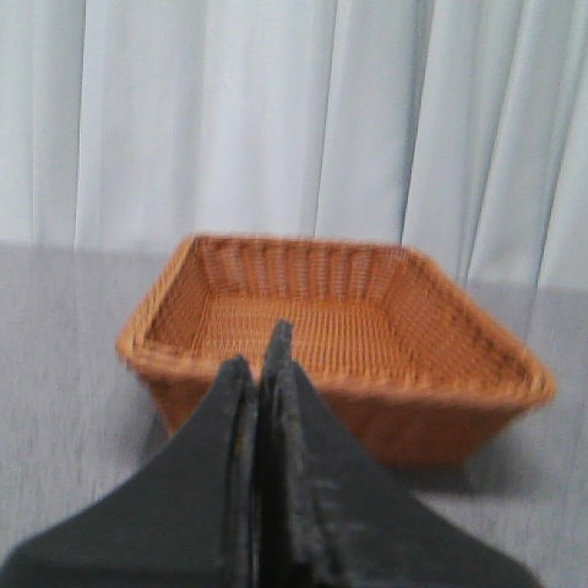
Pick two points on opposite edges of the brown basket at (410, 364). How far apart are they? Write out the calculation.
Physical span ≈ 24.2 cm
Edges: (134, 314), (551, 380)
Span in the image = √((551 − 134)² + (380 − 314)²) = 422 px
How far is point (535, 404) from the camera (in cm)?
31.1
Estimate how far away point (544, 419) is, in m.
0.43
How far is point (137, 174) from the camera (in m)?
0.78
